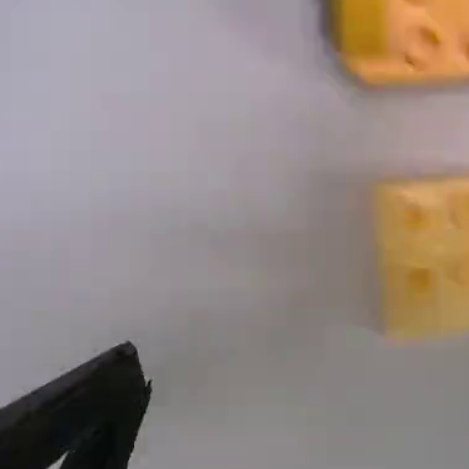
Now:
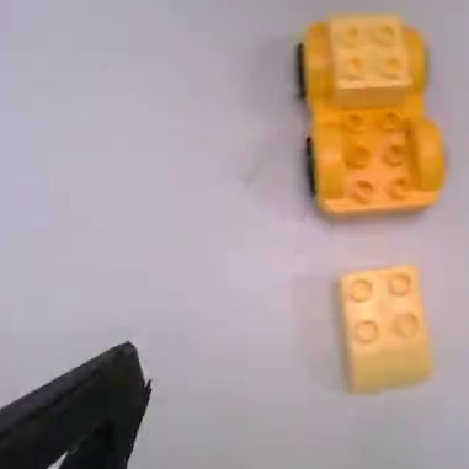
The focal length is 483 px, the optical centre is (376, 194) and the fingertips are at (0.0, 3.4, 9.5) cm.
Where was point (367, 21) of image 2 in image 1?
out of view
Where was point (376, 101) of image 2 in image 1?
out of view
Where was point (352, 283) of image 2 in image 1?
[397, 202]
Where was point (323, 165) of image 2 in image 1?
[351, 0]
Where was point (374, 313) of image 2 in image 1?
[428, 249]
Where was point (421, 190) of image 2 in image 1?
out of view
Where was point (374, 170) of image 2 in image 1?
[444, 5]
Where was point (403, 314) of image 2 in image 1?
out of view
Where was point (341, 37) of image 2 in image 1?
out of view
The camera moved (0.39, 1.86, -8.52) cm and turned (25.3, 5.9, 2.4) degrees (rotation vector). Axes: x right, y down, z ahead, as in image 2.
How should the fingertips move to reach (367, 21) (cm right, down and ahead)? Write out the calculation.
In image 1: out of view, so can't triangulate
Depth by eye ≈ 21.4 cm
Right of the camera = (x - centre x) × depth / focal length = (367 - 376) × 21.4 / 483 = -0.4 cm
Down from the camera = (y - centre y) × depth / focal length = (21 - 194) × 21.4 / 483 = -7.7 cm
From the fingertips = (right, down, depth) - fingertips = (-0.4, -7.7, 21.4) - (0.0, 3.4, 9.5) = (-0.4, -11.1, 11.9) cm
If I closed now, would that point be between the fingertips? no
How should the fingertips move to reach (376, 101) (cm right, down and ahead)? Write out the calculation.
In image 1: out of view, so can't triangulate
Depth by eye ≈ 21.3 cm
Right of the camera = (x - centre x) × depth / focal length = (376 - 376) × 21.3 / 483 = 0.0 cm
Down from the camera = (y - centre y) × depth / focal length = (101 - 194) × 21.3 / 483 = -4.1 cm
From the fingertips = (right, down, depth) - fingertips = (0.0, -4.1, 21.3) - (0.0, 3.4, 9.5) = (0.0, -7.5, 11.8) cm
If I closed now, would that point be between the fingertips? no
